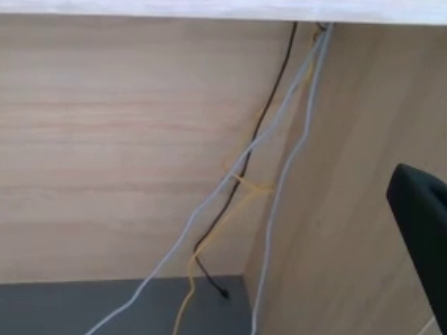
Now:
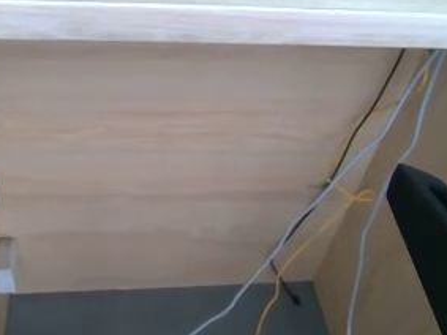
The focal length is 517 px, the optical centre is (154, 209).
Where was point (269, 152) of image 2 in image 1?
[171, 143]
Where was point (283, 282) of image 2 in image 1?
[209, 276]
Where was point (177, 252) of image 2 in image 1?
[97, 244]
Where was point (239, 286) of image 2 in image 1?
[166, 280]
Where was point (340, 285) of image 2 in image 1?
[259, 278]
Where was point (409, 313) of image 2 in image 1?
[307, 304]
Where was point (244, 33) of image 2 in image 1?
out of view
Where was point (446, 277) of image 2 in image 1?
on the gripper
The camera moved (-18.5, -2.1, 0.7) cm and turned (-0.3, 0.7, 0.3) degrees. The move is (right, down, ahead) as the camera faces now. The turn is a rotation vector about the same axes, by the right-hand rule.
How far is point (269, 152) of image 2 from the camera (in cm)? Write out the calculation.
In image 1: (171, 143)
Lens distortion: small
Without the rotation = (171, 143) rotated by (0.3, -0.7, -0.3) degrees = (164, 140)
Parallax in x = 164 - 269 = -105 px
Pixels from centre = 164 - 154 = 10 px
Depth = (focal length · move right - pixels from centre · move ahead) / parallax = (517 · (-18.5) - 10 · 0.7) / (-105) = (-9564.5 - 7) / (-105) = -9571.5 / (-105) = 91.2 cm
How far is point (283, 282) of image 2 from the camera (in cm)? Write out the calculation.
In image 1: (209, 276)
Lens distortion: small
Without the rotation = (209, 276) rotated by (0.3, -0.7, -0.3) degrees = (203, 273)
Parallax in x = 203 - 283 = -80 px
Pixels from centre = 203 - 154 = 49 px
Depth = (focal length · move right - pixels from centre · move ahead) / parallax = (517 · (-18.5) - 49 · 0.7) / (-80) = (-9564.5 - 34.3) / (-80) = -9598.8 / (-80) = 120.0 cm
